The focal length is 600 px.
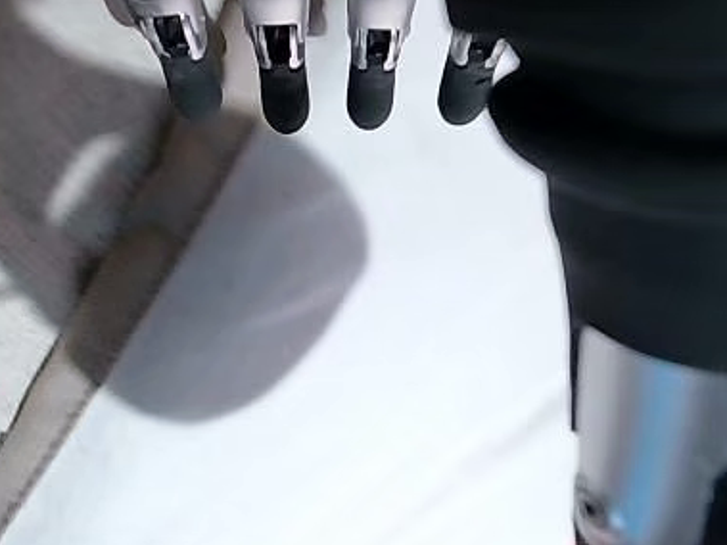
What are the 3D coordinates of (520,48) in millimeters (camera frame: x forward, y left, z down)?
(68, -17, -24)

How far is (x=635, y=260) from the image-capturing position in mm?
75

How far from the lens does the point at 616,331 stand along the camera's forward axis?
0.08m

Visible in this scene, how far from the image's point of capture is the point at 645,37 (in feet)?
0.18

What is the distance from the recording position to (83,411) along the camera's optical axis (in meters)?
0.26

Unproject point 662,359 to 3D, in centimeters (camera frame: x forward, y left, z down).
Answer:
(8.2, -3.8, 1.1)

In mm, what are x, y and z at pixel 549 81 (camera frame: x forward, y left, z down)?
(70, -21, -21)

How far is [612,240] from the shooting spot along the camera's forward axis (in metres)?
0.08

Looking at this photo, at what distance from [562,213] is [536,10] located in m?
0.03

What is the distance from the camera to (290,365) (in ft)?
1.10

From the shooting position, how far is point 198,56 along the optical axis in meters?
0.15

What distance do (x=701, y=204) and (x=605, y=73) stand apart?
0.02 meters

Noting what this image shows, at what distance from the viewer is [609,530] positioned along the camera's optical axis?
101 millimetres

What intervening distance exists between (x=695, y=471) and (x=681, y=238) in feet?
0.12

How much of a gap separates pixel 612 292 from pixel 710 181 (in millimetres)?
22

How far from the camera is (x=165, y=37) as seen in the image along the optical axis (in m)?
0.14
